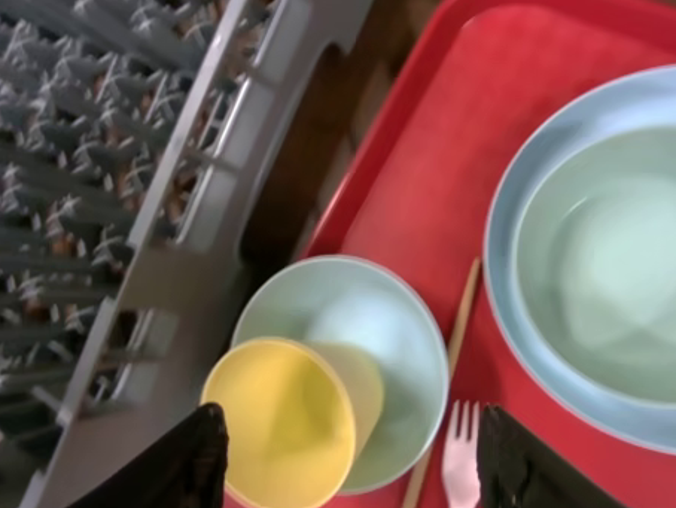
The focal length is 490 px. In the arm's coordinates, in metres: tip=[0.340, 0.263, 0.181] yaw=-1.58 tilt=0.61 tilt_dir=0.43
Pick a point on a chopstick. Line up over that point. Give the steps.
Chopstick: pixel (413, 489)
Where the gripper would land: (442, 353)
Error right in the picture: about -0.021 m
Error up in the picture: about -0.078 m
Picture right, in the arm's axes = (cos(yaw), sin(yaw)) = (cos(-1.58), sin(-1.58)) = (-0.009, -1.000)
Picture up, in the arm's axes = (-sin(yaw), cos(yaw)) = (1.000, -0.009)
Move = error right * picture right + error up * picture up = -0.021 * (-0.009, -1.000) + (-0.078) * (1.000, -0.009) = (-0.078, 0.022) m
Target = tip + move = (0.340, 0.263) + (-0.078, 0.022) = (0.262, 0.285) m
Distance to move = sqrt((-0.078)^2 + 0.022^2) = 0.081 m
Already lined up (within 0.02 m)? 0.081 >= 0.02, so no
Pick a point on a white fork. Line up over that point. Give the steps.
White fork: pixel (460, 472)
Where the gripper would land: (442, 353)
Error right in the picture: about 0.006 m
Error up in the picture: about -0.066 m
Picture right, in the arm's axes = (cos(yaw), sin(yaw)) = (cos(-1.58), sin(-1.58)) = (-0.009, -1.000)
Picture up, in the arm's axes = (-sin(yaw), cos(yaw)) = (1.000, -0.009)
Move = error right * picture right + error up * picture up = 0.006 * (-0.009, -1.000) + (-0.066) * (1.000, -0.009) = (-0.066, -0.005) m
Target = tip + move = (0.340, 0.263) + (-0.066, -0.005) = (0.274, 0.258) m
Distance to move = sqrt((-0.066)^2 + (-0.005)^2) = 0.066 m
Already lined up (within 0.02 m)? 0.066 >= 0.02, so no
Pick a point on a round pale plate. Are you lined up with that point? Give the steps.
Round pale plate: pixel (334, 300)
Where the gripper would land: (442, 353)
Error right in the picture: about -0.066 m
Error up in the picture: about 0.027 m
Picture right, in the arm's axes = (cos(yaw), sin(yaw)) = (cos(-1.58), sin(-1.58)) = (-0.009, -1.000)
Picture up, in the arm's axes = (-sin(yaw), cos(yaw)) = (1.000, -0.009)
Move = error right * picture right + error up * picture up = -0.066 * (-0.009, -1.000) + 0.027 * (1.000, -0.009) = (0.028, 0.066) m
Target = tip + move = (0.340, 0.263) + (0.028, 0.066) = (0.368, 0.329) m
Distance to move = sqrt(0.028^2 + 0.066^2) = 0.072 m
Lined up (within 0.02 m)? 0.072 >= 0.02, so no
